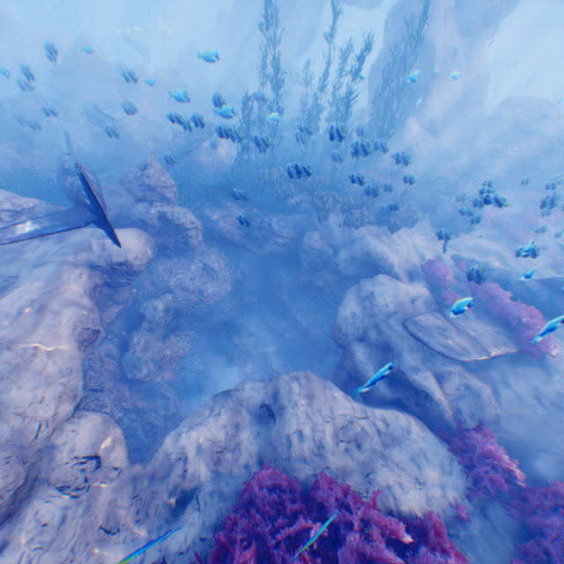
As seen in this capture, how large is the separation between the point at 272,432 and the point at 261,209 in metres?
9.95

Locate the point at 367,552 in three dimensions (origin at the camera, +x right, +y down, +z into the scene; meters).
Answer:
(1.29, 4.12, 4.29)

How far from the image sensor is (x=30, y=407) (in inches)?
205

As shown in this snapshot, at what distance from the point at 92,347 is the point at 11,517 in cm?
326

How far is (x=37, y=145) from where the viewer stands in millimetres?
15422

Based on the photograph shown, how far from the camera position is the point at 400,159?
1010cm

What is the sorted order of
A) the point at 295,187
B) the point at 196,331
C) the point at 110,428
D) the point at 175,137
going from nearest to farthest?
the point at 110,428
the point at 196,331
the point at 295,187
the point at 175,137

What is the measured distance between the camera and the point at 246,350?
14.4 metres

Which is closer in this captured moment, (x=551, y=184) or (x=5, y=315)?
(x=5, y=315)

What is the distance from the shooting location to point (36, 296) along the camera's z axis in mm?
6660

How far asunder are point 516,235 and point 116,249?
1779cm

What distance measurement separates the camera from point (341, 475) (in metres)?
5.79

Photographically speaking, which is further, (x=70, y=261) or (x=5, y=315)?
(x=70, y=261)

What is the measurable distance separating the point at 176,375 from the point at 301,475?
24.8 feet

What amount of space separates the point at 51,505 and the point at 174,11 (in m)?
74.2

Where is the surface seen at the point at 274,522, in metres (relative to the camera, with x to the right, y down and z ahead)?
(-0.12, 3.97, 4.66)

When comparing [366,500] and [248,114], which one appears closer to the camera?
[366,500]

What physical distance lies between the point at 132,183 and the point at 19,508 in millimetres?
9336

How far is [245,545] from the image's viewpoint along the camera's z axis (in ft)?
14.5

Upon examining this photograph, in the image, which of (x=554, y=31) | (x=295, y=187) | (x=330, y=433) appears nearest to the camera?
(x=330, y=433)

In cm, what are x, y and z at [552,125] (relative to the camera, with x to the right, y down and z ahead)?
(1808, -1044, 1881)

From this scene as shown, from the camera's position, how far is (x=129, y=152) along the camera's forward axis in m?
16.0

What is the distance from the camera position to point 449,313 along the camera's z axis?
4.78 meters
